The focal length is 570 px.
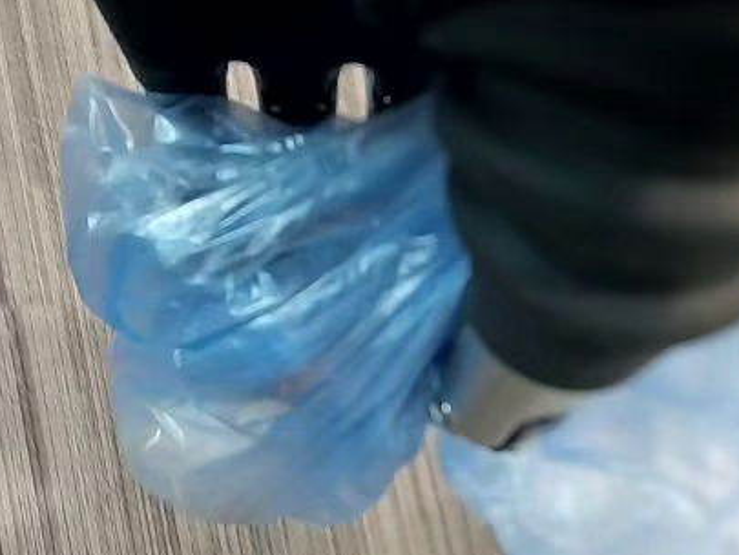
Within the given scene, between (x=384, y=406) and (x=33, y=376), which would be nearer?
(x=384, y=406)

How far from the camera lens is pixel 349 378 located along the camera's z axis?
110mm

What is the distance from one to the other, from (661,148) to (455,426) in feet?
0.256

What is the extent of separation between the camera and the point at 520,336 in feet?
0.269

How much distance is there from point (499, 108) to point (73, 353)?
0.543 meters

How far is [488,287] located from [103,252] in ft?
0.342

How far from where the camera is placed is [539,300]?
7.3 cm

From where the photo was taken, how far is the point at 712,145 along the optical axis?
0.049 m

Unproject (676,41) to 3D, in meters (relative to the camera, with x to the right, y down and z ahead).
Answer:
(0.024, -0.019, 0.046)

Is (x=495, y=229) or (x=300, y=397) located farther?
(x=300, y=397)

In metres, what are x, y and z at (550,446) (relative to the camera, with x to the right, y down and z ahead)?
(0.056, 0.052, 0.170)

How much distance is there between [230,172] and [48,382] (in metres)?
0.473

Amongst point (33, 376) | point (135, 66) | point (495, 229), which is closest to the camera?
point (495, 229)

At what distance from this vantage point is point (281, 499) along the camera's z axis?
0.163m

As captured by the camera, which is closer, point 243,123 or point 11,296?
point 243,123

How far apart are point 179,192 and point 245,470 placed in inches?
3.12

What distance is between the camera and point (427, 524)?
659mm

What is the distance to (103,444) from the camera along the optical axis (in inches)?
20.00

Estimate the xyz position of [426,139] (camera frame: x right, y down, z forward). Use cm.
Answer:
(1.2, -2.8, 11.8)

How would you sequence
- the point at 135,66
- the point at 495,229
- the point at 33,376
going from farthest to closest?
the point at 33,376 → the point at 135,66 → the point at 495,229

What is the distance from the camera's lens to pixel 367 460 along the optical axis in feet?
0.401

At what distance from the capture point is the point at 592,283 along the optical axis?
0.066m

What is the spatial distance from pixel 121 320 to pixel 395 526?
58.5 centimetres
